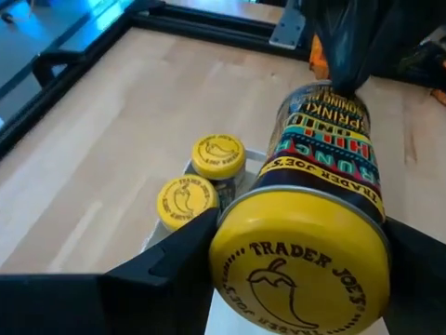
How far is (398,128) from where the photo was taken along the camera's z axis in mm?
438

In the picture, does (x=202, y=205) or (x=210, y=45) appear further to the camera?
(x=210, y=45)

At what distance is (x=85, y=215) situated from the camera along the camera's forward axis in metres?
0.372

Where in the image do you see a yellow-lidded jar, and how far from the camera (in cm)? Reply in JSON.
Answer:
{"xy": [312, 219], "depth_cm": 6.6}

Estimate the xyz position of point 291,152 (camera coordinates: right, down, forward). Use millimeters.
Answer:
(21, -5, 90)

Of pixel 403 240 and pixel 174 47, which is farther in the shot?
pixel 174 47

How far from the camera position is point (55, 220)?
1.209 feet

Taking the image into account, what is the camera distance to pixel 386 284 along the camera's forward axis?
0.068 meters

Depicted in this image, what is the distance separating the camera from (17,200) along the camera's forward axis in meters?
0.387

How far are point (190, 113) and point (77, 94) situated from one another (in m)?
0.184

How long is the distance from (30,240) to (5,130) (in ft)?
0.566

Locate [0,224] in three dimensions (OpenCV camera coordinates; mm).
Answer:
(-253, 66, 369)

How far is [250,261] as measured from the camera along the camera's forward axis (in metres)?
0.074

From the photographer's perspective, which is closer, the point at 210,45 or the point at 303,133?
the point at 303,133

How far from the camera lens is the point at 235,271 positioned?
0.077m

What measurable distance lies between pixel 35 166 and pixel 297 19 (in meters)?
0.512

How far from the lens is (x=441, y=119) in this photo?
1.466 feet

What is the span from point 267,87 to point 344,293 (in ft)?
1.514
